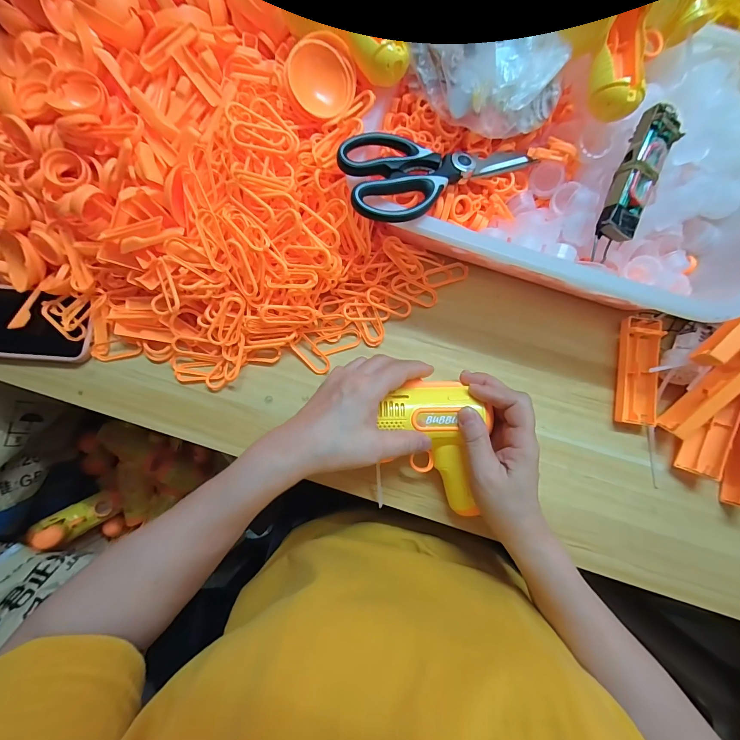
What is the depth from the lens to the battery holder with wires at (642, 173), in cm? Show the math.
Opposite edges: (669, 104), (592, 261)
Actual span across the view ≈ 15.3 cm
Apparent span = sqrt((669 - 592)^2 + (261 - 104)^2) = 175 px
Focal length ≈ 330 px
Distance = focal length * actual span / apparent span = 330 * 15.3 / 175 = 28.9 cm
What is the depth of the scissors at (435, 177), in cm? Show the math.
Opposite edges: (343, 141), (524, 167)
Actual span across the view ≈ 16.5 cm
Apparent span = sqrt((524 - 343)^2 + (167 - 141)^2) = 183 px
Distance = focal length * actual span / apparent span = 330 * 16.5 / 183 = 29.8 cm
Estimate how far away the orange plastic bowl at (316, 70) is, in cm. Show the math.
Opposite edges: (322, 31), (321, 119)
Actual span across the view ≈ 7.7 cm
Apparent span = sqrt((322 - 321)^2 + (119 - 31)^2) = 88 px
Distance = focal length * actual span / apparent span = 330 * 7.7 / 88 = 28.9 cm
